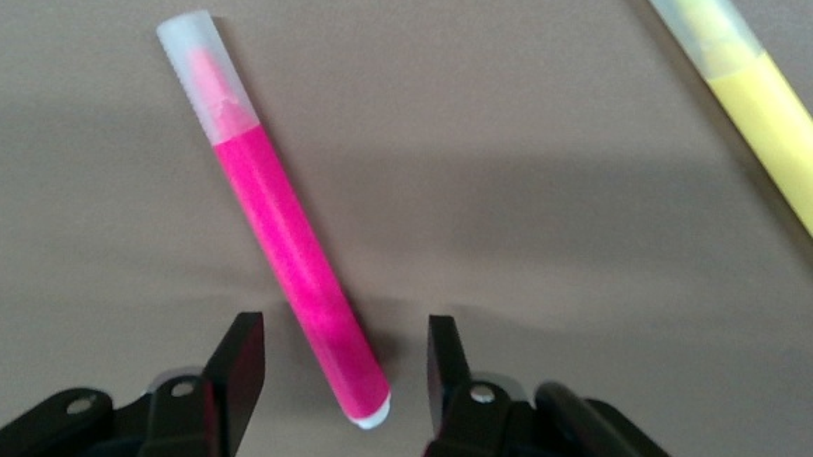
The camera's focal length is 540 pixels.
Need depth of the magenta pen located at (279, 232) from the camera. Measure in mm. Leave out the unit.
150
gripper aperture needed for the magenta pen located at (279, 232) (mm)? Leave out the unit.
15
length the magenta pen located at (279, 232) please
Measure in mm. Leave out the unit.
130
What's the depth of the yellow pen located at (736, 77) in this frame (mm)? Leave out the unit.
141
